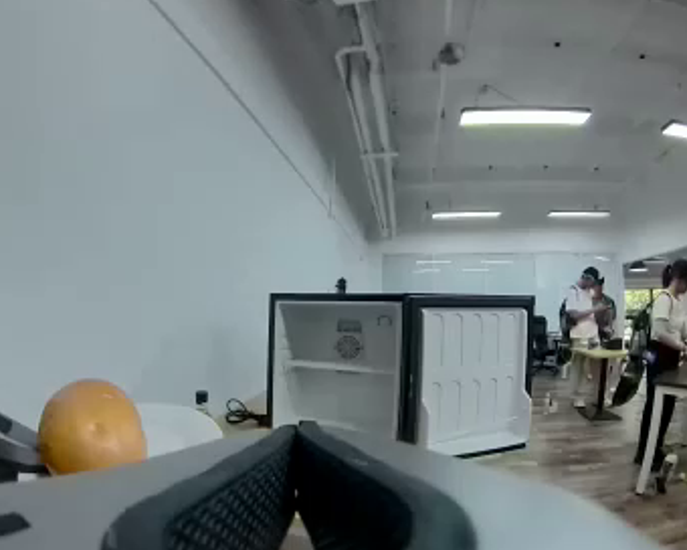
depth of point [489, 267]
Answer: 4.74 m
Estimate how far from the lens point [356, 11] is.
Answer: 1.38 m
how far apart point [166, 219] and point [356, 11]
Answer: 1.55 m
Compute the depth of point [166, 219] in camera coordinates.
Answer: 0.80 m
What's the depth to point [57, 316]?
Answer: 0.46 m
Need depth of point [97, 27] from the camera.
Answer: 0.47 m
